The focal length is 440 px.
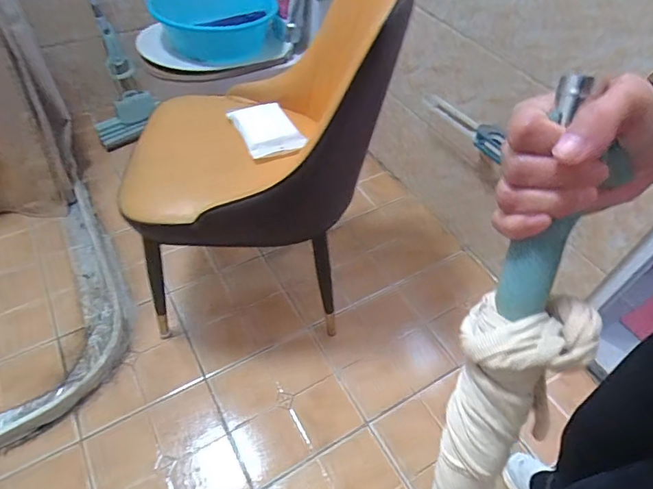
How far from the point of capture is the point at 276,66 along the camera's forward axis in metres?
1.348

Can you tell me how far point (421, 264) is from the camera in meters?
1.424

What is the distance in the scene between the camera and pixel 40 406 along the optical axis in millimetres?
1038

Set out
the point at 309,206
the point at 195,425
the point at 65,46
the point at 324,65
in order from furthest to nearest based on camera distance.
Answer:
the point at 65,46 > the point at 195,425 > the point at 324,65 > the point at 309,206

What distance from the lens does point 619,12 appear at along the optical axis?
817mm

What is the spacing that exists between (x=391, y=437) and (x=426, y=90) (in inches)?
38.29

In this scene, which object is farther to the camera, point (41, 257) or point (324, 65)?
point (41, 257)

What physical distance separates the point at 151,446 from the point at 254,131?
0.767 metres

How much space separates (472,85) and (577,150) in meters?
1.095

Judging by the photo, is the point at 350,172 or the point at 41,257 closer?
the point at 350,172

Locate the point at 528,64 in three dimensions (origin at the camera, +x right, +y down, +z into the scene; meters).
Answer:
(0.469, -0.420, 1.011)

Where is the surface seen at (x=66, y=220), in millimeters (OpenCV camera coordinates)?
(-833, -76, 1393)

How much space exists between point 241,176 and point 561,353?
0.721 meters

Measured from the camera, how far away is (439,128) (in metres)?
1.353

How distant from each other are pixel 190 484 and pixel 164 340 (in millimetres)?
368

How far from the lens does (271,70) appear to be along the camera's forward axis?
133.9 cm

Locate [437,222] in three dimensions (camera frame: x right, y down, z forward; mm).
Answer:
(394, -77, 1548)

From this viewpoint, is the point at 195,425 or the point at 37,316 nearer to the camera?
the point at 195,425

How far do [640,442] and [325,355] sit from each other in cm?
76.5

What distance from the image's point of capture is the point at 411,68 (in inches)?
51.95

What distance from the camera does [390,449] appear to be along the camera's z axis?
104.2cm

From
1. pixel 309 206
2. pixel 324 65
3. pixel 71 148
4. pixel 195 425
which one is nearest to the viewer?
pixel 309 206

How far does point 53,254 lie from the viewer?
131.8cm
